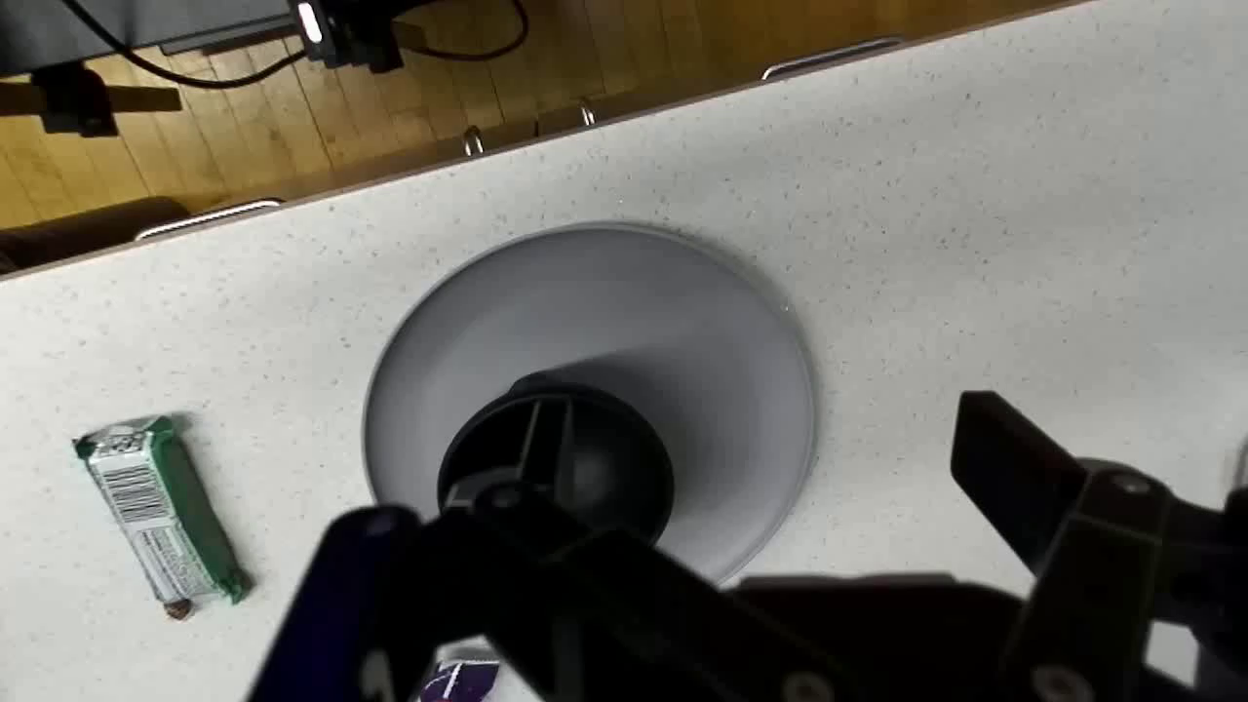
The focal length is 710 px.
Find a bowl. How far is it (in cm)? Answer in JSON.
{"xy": [624, 469], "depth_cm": 37.6}
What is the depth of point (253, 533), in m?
0.430
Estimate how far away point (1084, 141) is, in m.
0.405
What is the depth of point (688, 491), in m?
0.453
